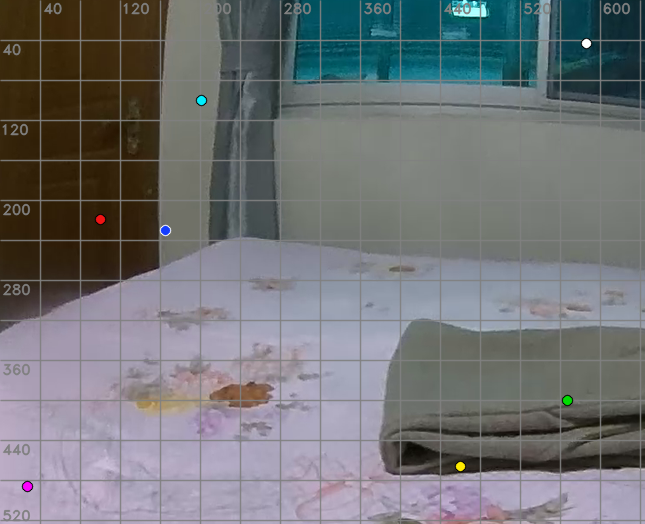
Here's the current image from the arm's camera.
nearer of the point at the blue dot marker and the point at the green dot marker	the point at the green dot marker
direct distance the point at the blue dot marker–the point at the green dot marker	6.4 feet
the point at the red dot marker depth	7.5 feet
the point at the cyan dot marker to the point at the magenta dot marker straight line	6.1 feet
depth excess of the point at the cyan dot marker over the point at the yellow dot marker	5.6 feet
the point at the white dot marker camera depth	6.3 feet
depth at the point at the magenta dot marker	1.3 feet
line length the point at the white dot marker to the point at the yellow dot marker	6.1 feet
